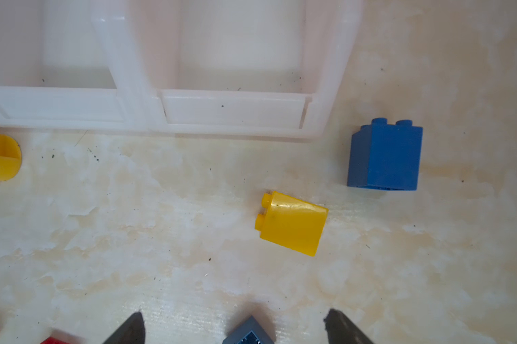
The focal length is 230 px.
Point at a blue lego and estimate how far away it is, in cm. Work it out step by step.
Pixel: (385, 147)
Edges: (381, 189), (388, 124)
Apparent size = √((388 - 381)² + (189 - 124)²) = 65 px
Real size ≈ 4.0 cm
Depth = focal length · real size / apparent size = 230 · 4.0 / 65 = 14.2 cm
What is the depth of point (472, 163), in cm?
17.3
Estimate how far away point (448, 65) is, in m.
0.174
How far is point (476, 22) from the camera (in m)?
0.171
